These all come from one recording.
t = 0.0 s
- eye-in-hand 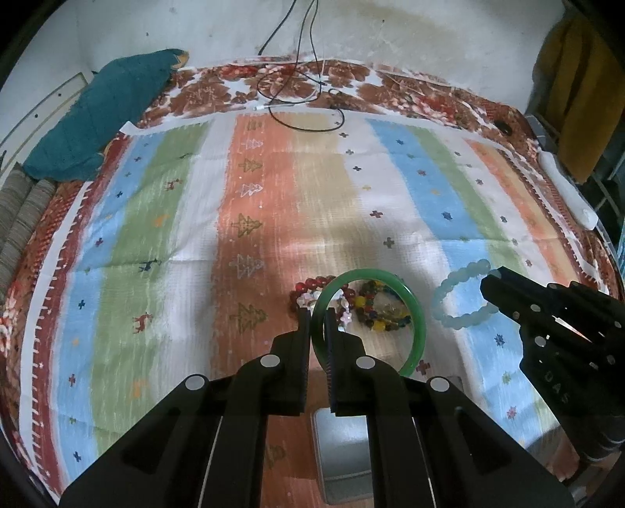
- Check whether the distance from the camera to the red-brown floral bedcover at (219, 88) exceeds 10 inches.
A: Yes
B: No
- A
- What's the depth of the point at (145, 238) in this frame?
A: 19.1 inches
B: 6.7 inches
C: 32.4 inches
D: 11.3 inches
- D
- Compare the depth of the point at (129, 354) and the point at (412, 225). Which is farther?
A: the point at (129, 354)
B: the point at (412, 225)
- B
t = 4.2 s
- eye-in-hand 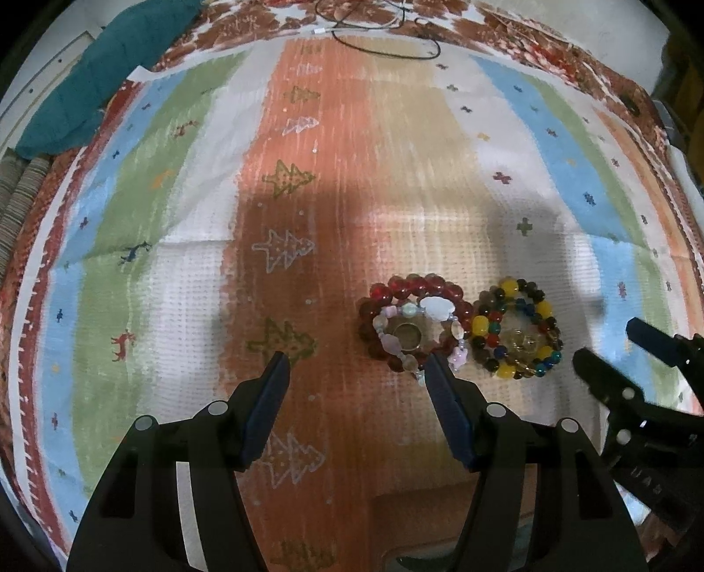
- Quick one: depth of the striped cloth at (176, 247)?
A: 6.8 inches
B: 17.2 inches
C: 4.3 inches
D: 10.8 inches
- A
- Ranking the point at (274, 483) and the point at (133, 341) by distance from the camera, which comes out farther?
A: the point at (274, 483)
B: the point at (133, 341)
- B
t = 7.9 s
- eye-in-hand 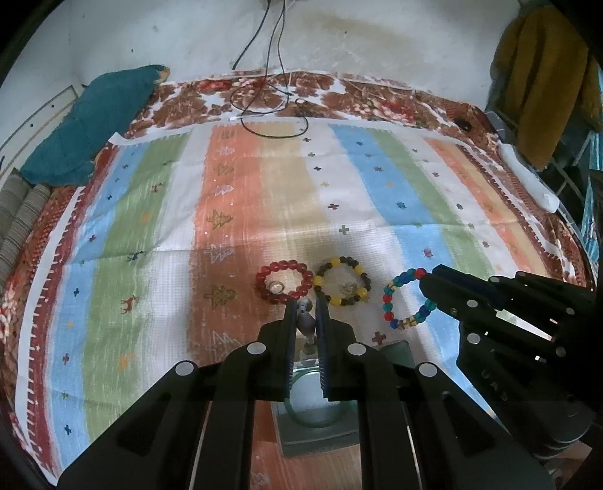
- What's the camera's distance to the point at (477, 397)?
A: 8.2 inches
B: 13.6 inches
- A
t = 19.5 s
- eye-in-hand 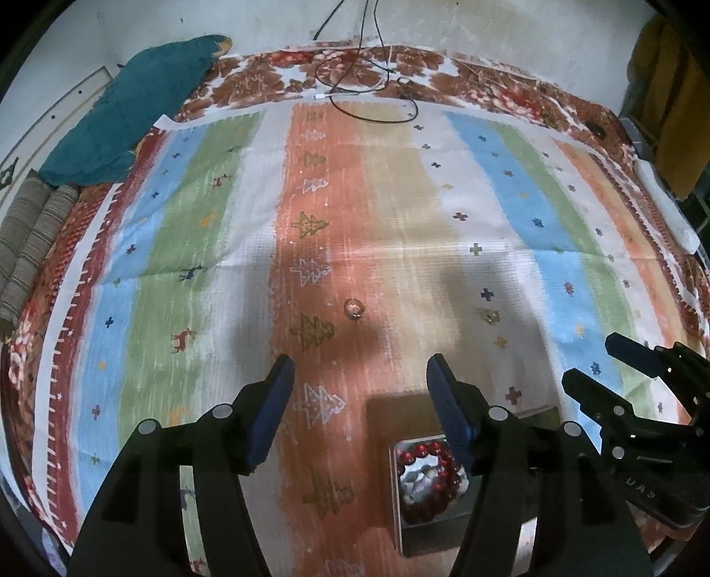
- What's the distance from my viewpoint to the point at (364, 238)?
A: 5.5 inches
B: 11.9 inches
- B
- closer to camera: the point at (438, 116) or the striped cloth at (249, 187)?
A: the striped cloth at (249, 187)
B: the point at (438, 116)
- A
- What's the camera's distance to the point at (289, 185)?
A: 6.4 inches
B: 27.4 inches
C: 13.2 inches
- C
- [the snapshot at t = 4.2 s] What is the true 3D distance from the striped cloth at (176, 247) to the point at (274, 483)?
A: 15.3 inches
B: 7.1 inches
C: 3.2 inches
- B
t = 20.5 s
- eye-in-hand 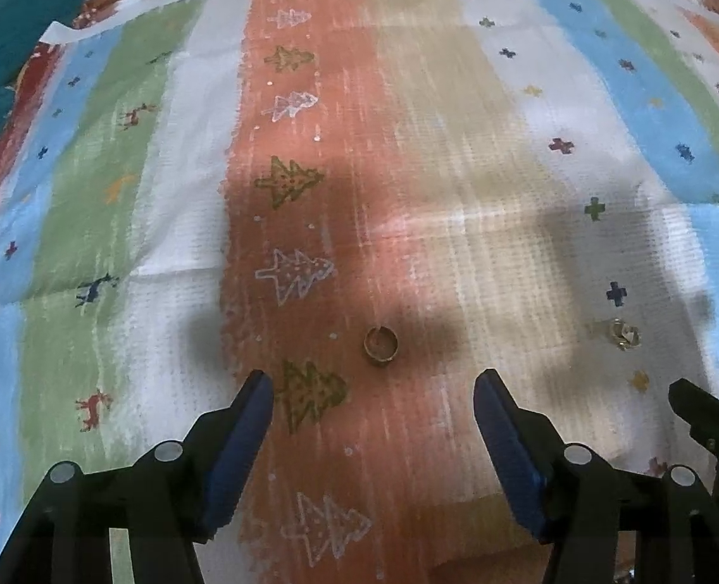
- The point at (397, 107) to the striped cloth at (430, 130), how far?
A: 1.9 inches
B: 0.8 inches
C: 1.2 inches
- C
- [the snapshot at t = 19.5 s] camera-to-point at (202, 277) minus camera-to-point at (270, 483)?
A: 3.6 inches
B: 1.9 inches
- A
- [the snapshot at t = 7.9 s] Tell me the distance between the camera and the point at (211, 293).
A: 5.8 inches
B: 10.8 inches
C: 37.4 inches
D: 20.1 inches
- B
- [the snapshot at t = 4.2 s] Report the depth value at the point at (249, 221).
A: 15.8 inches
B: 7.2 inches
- B
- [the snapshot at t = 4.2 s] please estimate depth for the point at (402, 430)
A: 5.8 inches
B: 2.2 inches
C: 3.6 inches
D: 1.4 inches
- A
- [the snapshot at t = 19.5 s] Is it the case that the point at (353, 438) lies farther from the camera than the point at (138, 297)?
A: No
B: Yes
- A
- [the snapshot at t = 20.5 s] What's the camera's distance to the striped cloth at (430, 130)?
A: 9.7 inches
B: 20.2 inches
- A
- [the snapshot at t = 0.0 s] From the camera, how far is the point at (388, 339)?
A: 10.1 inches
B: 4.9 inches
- A
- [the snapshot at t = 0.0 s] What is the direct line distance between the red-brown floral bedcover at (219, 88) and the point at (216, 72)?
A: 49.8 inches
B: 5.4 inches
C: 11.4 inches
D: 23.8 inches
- B
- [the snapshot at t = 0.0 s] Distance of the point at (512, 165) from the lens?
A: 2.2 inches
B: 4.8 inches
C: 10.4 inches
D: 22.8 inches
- D
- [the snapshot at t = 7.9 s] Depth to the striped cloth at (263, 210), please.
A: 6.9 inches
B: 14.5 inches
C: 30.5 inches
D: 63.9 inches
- B
